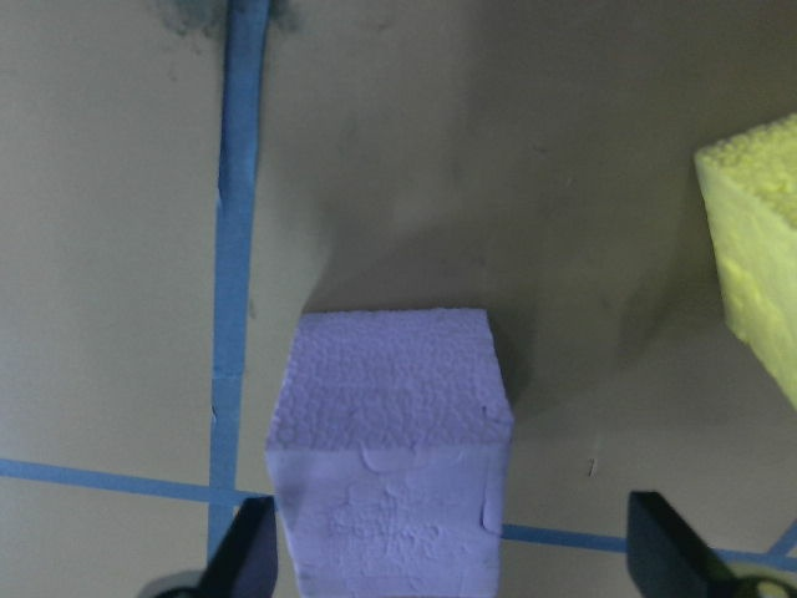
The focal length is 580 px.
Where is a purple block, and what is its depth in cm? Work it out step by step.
Location: (387, 437)
Edge pixels: (267, 453), (507, 453)
Apparent size = 507 - 267 = 240 px
Real size ≈ 5.5 cm
Distance from the camera = focal length × real size / apparent size = 580 × 5.5 / 240 = 13.3 cm
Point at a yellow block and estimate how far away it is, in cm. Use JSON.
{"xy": [752, 263], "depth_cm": 14.4}
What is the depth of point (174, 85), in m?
0.145
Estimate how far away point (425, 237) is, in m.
0.168
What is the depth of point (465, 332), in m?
0.170
